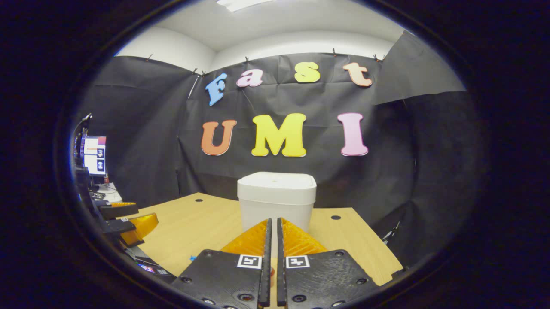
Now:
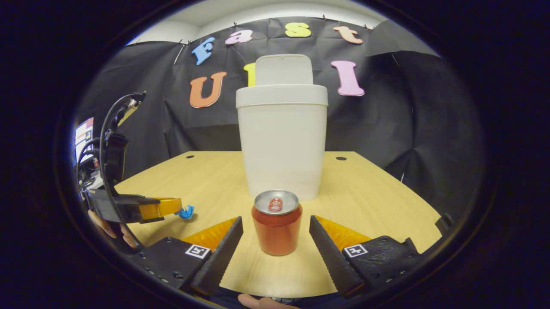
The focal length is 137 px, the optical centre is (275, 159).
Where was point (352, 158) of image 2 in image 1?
[346, 216]
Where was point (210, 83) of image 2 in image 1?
[221, 130]
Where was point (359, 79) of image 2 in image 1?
[363, 134]
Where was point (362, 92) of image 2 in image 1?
[365, 151]
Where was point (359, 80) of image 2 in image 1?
[364, 136]
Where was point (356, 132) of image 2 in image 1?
[355, 190]
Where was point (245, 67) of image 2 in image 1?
[254, 119]
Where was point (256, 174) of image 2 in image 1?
hidden
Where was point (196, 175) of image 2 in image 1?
[203, 225]
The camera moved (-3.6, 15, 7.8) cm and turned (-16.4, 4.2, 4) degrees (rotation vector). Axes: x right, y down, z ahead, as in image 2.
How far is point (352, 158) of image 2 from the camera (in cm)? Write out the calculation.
Match in image 1: (346, 216)
Lens distortion: too large to triangulate
Depth ≈ 61.3 cm
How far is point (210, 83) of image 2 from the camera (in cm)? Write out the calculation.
Match in image 1: (221, 130)
Lens distortion: too large to triangulate
Depth ≈ 75.9 cm
